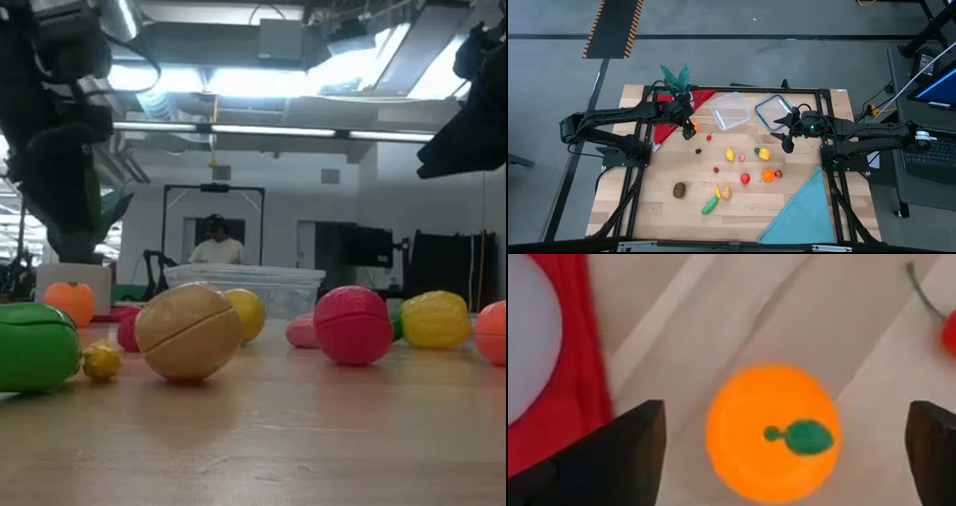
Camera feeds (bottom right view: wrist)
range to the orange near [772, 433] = 17cm
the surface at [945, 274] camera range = 21cm
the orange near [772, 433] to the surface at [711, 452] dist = 2cm
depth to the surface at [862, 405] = 21cm
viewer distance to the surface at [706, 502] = 21cm
